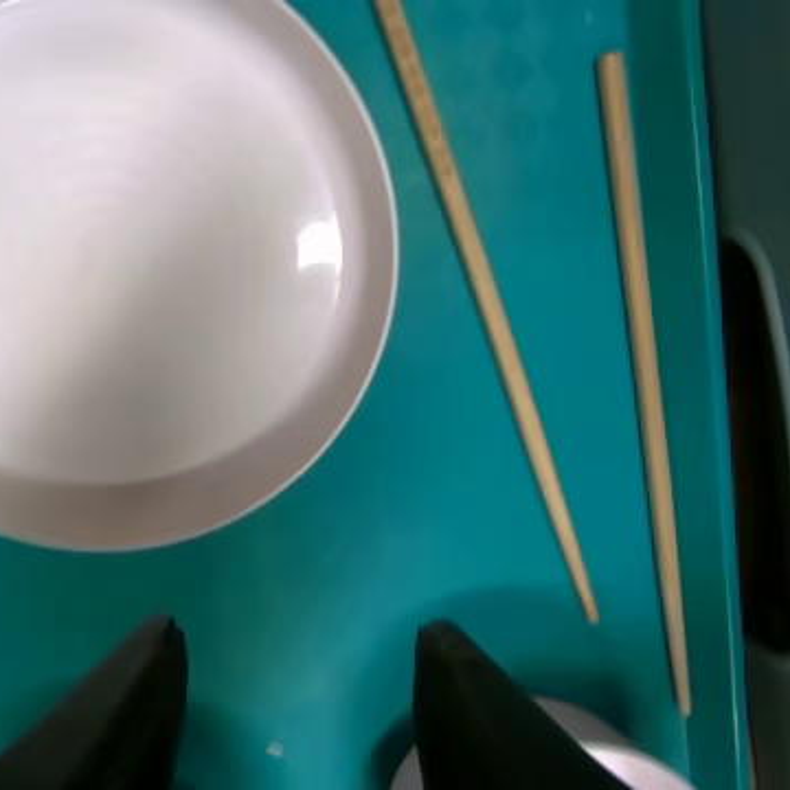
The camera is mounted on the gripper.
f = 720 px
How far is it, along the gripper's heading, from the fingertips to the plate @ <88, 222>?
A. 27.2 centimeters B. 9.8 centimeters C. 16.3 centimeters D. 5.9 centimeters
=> C
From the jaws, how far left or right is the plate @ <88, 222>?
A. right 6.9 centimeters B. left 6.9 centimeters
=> B
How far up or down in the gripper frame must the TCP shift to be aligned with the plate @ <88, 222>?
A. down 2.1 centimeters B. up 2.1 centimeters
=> B
